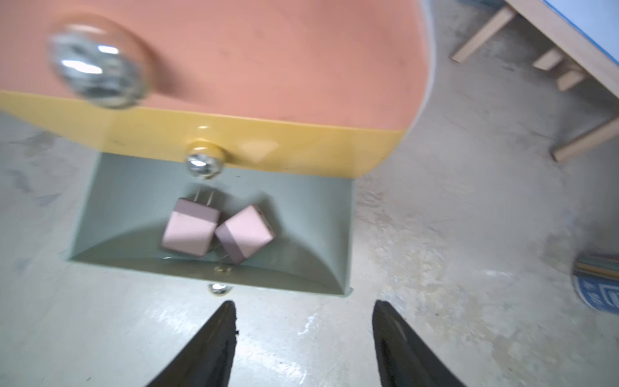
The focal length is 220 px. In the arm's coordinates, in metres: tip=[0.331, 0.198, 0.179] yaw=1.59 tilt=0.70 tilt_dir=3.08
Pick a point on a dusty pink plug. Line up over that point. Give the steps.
Dusty pink plug: pixel (246, 231)
Going straight down, the gripper lands at: (297, 272)
Gap right in the picture ≈ -0.054 m
Gap up in the picture ≈ 0.041 m
Picture right, in the arm's axes = (cos(yaw), sin(yaw)) = (cos(1.59), sin(1.59)) = (-0.019, 1.000)
Picture up, in the arm's axes = (-sin(yaw), cos(yaw)) = (-1.000, -0.019)
Move = gap right * picture right + gap up * picture up = -0.054 * (-0.019, 1.000) + 0.041 * (-1.000, -0.019) = (-0.040, -0.055) m
Target = tip + move = (0.331, 0.198) + (-0.040, -0.055) = (0.291, 0.143) m
Distance to move = sqrt((-0.040)^2 + (-0.055)^2) = 0.068 m
Already lined up (within 0.02 m)? 0.068 >= 0.02, so no
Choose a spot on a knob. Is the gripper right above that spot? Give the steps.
Knob: pixel (100, 59)
Going straight down, the gripper lands at: (297, 272)
Gap right in the picture ≈ -0.069 m
Gap up in the picture ≈ 0.080 m
Picture right, in the arm's axes = (cos(yaw), sin(yaw)) = (cos(1.59), sin(1.59)) = (-0.019, 1.000)
Picture up, in the arm's axes = (-sin(yaw), cos(yaw)) = (-1.000, -0.019)
Move = gap right * picture right + gap up * picture up = -0.069 * (-0.019, 1.000) + 0.080 * (-1.000, -0.019) = (-0.079, -0.071) m
Target = tip + move = (0.331, 0.198) + (-0.079, -0.071) = (0.252, 0.127) m
Distance to move = sqrt((-0.079)^2 + (-0.071)^2) = 0.106 m
Lined up (within 0.02 m)? 0.106 >= 0.02, so no
